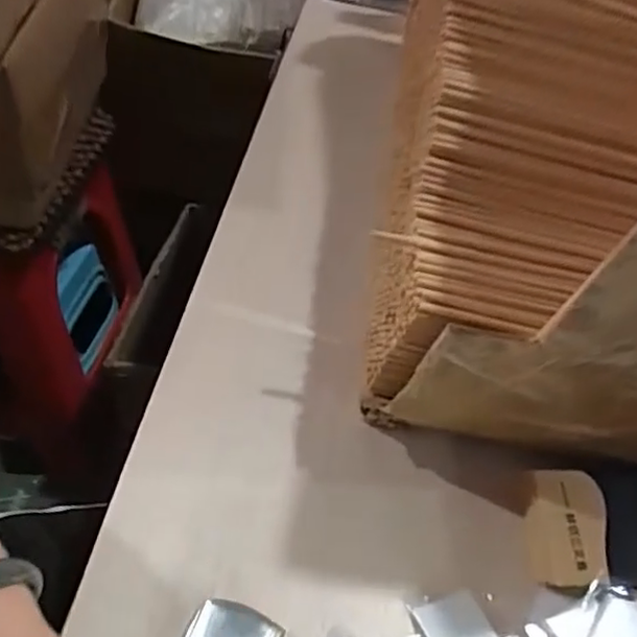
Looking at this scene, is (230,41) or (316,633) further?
(230,41)

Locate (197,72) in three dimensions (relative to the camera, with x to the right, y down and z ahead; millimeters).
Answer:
(-164, -314, 932)

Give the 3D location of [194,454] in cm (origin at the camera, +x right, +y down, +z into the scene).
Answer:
(-8.7, 9.7, 45.8)

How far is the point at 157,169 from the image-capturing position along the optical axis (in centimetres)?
119.3

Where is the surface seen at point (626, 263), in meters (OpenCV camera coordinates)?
(0.137, -0.021, 0.333)

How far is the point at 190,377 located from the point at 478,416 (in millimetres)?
207

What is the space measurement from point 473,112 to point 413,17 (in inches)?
11.34

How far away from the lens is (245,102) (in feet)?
3.115

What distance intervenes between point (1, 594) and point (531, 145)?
0.420 meters

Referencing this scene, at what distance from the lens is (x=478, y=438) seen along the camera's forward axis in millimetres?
467

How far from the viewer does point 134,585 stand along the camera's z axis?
1.294 ft

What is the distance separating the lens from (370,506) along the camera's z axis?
45.2cm

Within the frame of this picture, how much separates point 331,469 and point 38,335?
533mm

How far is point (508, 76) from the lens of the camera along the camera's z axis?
514mm

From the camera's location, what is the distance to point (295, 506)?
44.5 centimetres

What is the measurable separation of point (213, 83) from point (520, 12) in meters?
0.480

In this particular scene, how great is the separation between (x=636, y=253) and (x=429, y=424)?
181 millimetres

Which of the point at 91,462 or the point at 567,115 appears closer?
the point at 567,115

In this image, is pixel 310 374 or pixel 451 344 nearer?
pixel 451 344

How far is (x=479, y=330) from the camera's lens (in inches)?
15.05

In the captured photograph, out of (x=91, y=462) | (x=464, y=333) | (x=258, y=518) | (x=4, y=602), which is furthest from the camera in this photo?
(x=91, y=462)

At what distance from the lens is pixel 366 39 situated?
821mm

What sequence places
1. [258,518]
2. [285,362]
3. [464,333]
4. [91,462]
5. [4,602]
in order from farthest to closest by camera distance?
[91,462] → [285,362] → [258,518] → [464,333] → [4,602]
